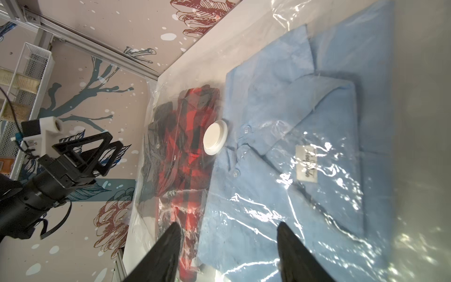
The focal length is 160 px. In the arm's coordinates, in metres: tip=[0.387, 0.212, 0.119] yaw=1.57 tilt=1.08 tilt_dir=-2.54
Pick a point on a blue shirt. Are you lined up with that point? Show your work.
Blue shirt: at (301, 169)
Going straight down, the gripper lands at: (297, 219)
Error right in the picture ≈ 0.013 m
Error up in the picture ≈ 0.045 m
Picture right, in the arm's axes = (cos(yaw), sin(yaw)) = (cos(1.57), sin(1.57)) = (0.001, 1.000)
Picture up, in the arm's axes = (-sin(yaw), cos(yaw)) = (-1.000, 0.001)
Move = error right × picture right + error up × picture up = 0.013 × (0.001, 1.000) + 0.045 × (-1.000, 0.001) = (-0.045, 0.013) m
Goal = tip + move = (0.387, 0.212) + (-0.045, 0.013) = (0.342, 0.225) m
Distance to move = √((-0.045)² + 0.013²) = 0.047 m
Lined up (within 0.02 m)? 0.047 ≥ 0.02, so no
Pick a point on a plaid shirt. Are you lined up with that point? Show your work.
Plaid shirt: at (180, 175)
Going straight down, the gripper lands at: (297, 219)
Error right in the picture ≈ -0.207 m
Error up in the picture ≈ 0.059 m
Picture right, in the arm's axes = (cos(yaw), sin(yaw)) = (cos(1.57), sin(1.57)) = (0.001, 1.000)
Picture up, in the arm's axes = (-sin(yaw), cos(yaw)) = (-1.000, 0.001)
Move = error right × picture right + error up × picture up = -0.207 × (0.001, 1.000) + 0.059 × (-1.000, 0.001) = (-0.059, -0.207) m
Goal = tip + move = (0.387, 0.212) + (-0.059, -0.207) = (0.328, 0.005) m
Distance to move = √((-0.059)² + (-0.207)²) = 0.215 m
Lined up (within 0.02 m)? 0.215 ≥ 0.02, so no
